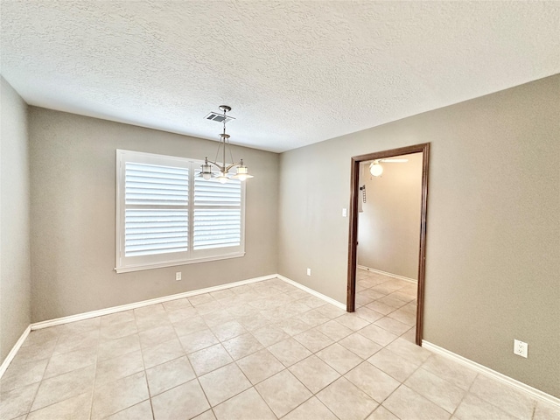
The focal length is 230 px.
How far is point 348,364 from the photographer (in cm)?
219

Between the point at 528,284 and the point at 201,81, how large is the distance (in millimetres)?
3275

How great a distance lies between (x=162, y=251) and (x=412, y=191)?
480cm

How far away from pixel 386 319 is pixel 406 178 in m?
3.01

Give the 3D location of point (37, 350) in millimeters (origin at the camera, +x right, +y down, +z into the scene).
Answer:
(-2451, 1418, 2303)

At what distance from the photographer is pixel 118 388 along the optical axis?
6.08ft

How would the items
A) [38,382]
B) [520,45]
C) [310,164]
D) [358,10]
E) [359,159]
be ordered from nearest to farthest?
1. [358,10]
2. [520,45]
3. [38,382]
4. [359,159]
5. [310,164]

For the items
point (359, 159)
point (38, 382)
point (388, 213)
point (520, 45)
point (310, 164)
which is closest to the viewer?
point (520, 45)

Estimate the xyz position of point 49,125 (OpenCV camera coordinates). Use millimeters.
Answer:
(-2740, -1003, 2711)

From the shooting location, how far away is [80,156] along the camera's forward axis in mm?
2889

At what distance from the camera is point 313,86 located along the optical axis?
6.77 feet

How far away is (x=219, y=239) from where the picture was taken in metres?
4.02

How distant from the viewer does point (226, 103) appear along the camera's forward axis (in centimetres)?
246

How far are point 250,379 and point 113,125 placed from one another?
11.4 feet

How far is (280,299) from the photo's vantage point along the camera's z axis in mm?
3668

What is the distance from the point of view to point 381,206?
525 cm

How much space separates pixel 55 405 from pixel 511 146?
13.7ft

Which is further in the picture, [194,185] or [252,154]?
[252,154]

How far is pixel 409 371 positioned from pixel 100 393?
8.69ft

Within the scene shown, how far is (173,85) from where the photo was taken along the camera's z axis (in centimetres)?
210

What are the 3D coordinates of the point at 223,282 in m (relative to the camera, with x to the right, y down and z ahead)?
(-1.01, 1.30, 4.10)

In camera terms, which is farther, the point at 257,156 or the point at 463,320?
the point at 257,156

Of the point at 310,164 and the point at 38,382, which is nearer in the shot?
the point at 38,382
